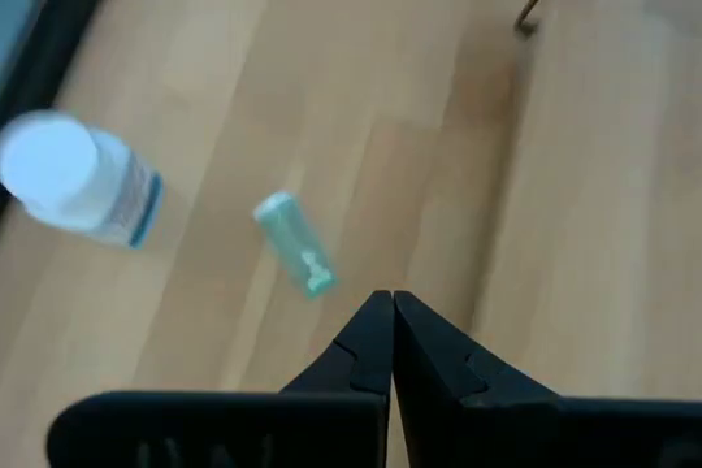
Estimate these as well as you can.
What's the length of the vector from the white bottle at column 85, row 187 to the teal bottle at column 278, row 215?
around 10.3 cm
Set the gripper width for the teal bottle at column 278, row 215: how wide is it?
around 2.6 cm
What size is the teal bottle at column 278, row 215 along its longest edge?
around 6.5 cm
